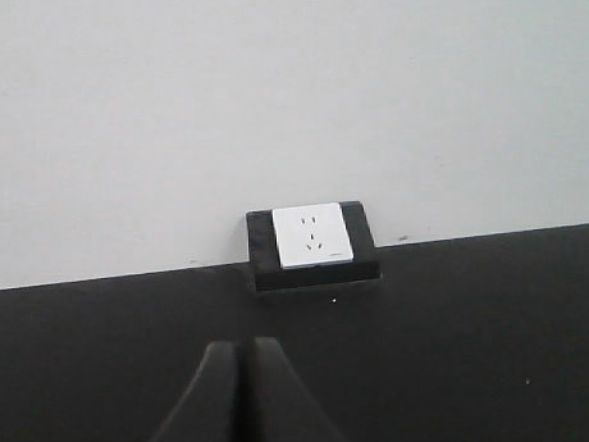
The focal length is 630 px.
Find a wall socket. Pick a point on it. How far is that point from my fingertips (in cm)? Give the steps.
Where the fingertips would meet: at (243, 379), depth ~ 12.0 cm
Wall socket: at (311, 232), depth ~ 76.2 cm
Forward = object depth - fingertip depth = 76.2 - 12.0 = 64.2 cm
Right of the fingertips ~ 8.4 cm
Down from the fingertips ~ -1.8 cm
Total distance = sqrt(forward**2 + right**2 + down**2) = sqrt(64.2**2 + 8.4**2 + (-1.8)**2) = 64.8 cm
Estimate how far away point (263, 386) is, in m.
0.097
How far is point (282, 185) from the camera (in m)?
0.790
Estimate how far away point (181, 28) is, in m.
0.706
